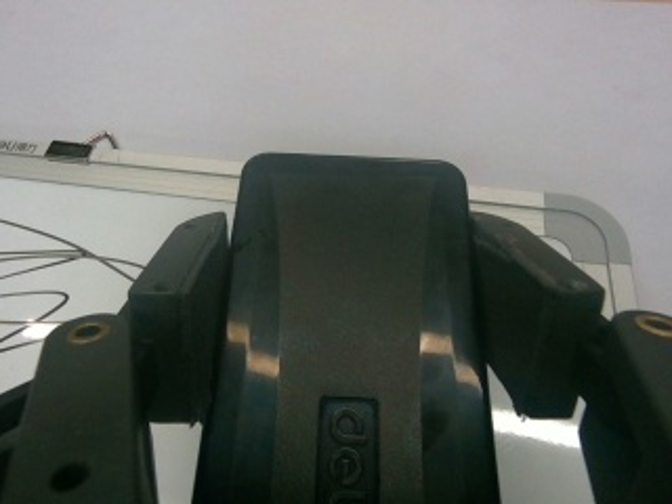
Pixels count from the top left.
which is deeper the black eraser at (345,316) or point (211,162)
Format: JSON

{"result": "point (211,162)"}

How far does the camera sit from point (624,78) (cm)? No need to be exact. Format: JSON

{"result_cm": 21}

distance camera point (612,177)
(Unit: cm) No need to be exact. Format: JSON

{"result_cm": 18}

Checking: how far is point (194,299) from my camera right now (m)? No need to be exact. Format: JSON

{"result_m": 0.07}

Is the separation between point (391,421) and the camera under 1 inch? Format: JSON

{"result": false}

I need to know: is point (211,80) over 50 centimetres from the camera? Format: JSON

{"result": false}

